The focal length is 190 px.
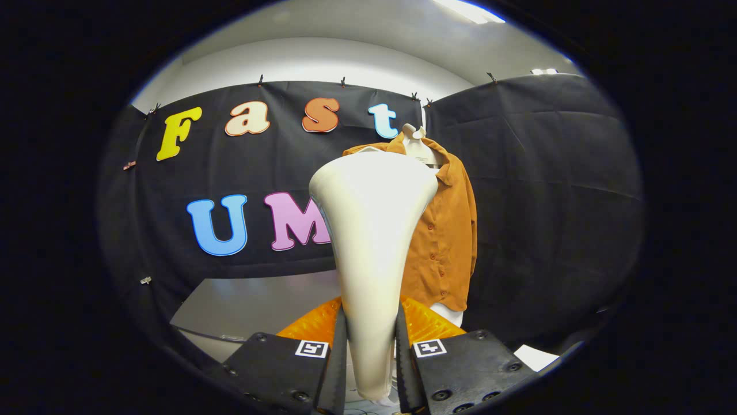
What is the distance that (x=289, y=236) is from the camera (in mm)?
847

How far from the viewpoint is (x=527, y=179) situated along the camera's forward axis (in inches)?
26.64

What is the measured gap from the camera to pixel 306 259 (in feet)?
2.96

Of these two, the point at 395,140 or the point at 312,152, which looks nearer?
the point at 395,140

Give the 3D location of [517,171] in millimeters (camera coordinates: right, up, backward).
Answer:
(735, 255, -723)

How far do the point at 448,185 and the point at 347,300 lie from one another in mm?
484

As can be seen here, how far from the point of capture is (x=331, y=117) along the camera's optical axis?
90.7cm

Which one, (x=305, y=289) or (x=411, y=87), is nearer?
(x=305, y=289)

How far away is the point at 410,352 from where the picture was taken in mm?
62

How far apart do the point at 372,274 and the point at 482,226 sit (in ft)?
3.37

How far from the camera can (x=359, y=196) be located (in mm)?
106

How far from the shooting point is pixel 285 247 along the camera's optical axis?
83.9cm

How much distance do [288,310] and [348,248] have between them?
0.37m

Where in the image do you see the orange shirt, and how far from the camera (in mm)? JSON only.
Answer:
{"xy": [446, 230], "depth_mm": 497}

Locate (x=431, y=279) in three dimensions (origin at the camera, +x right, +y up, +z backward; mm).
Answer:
(167, -207, -486)

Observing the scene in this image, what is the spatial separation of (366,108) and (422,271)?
1103mm

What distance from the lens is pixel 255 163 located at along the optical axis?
2.392 feet

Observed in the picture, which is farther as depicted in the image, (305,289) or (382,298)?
(305,289)
